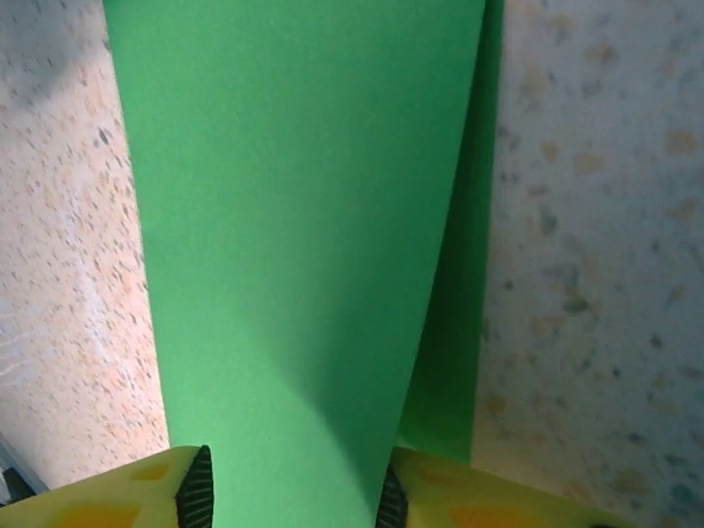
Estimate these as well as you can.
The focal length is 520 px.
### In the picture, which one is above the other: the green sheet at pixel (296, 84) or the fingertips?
the green sheet at pixel (296, 84)

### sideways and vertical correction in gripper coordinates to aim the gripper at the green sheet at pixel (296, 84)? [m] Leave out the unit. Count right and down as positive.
(0.001, -0.062)

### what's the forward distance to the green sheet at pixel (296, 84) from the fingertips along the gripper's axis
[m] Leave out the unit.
0.029

